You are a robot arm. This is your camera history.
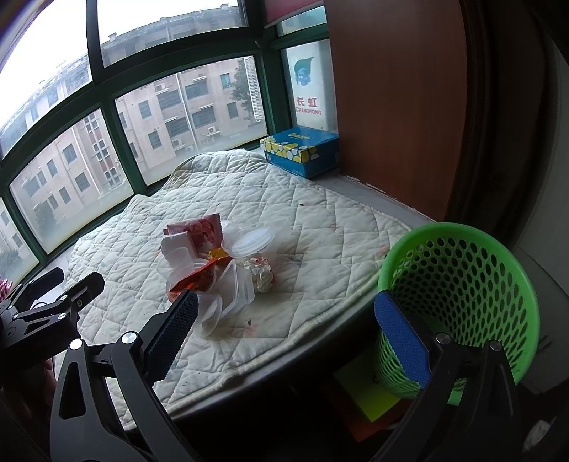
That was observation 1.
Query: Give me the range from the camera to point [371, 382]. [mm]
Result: 324 millimetres.
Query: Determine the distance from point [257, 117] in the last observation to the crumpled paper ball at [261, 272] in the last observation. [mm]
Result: 775 millimetres.
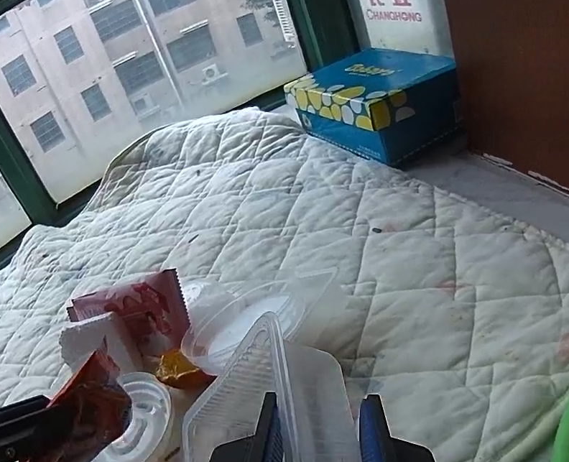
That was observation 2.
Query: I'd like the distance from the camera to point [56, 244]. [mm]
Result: 630 millimetres.
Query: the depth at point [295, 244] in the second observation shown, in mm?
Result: 422 millimetres.
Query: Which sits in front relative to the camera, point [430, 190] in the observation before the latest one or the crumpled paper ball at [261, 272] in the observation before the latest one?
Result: The crumpled paper ball at [261, 272] in the observation before the latest one.
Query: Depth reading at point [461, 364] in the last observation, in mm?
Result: 253 millimetres.
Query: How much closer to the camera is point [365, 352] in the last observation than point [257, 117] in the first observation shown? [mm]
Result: 550 millimetres.
